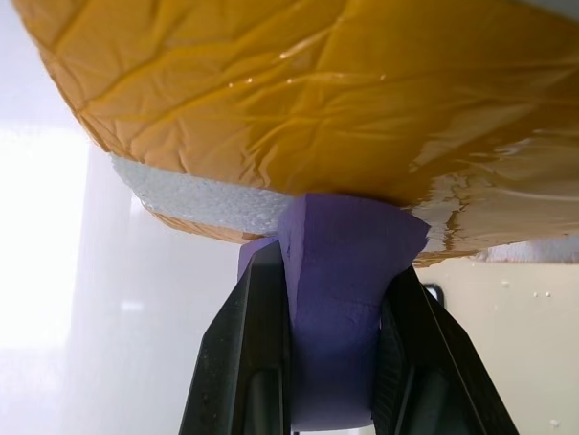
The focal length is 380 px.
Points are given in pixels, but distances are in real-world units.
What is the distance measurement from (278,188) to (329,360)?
0.107 feet

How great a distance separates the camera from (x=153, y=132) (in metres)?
0.06

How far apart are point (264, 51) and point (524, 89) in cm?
3.3

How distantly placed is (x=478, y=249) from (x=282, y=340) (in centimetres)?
6.6

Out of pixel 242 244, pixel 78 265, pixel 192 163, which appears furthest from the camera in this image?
pixel 78 265

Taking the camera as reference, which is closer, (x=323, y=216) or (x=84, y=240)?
(x=323, y=216)

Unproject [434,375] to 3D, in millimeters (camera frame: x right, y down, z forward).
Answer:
(23, 25, 60)

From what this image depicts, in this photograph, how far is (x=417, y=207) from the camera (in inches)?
2.76

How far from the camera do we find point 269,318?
0.06 meters

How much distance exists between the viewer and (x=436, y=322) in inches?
2.63

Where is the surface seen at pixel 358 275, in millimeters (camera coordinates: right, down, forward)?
(12, 10, 66)

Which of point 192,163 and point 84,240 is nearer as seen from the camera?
point 192,163

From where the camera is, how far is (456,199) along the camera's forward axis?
2.63 inches

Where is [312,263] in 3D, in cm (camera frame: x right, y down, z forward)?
(0.4, 0.8, 6.4)

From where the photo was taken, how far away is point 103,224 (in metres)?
0.46

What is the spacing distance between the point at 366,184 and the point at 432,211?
0.057 ft

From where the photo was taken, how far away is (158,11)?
0.149 ft

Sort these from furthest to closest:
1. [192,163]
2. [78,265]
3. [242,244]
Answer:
[78,265]
[242,244]
[192,163]

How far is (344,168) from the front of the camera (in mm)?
60

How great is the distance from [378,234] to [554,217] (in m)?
0.04

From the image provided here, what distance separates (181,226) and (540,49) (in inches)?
3.78

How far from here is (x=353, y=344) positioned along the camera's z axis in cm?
6.8

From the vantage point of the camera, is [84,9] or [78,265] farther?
[78,265]
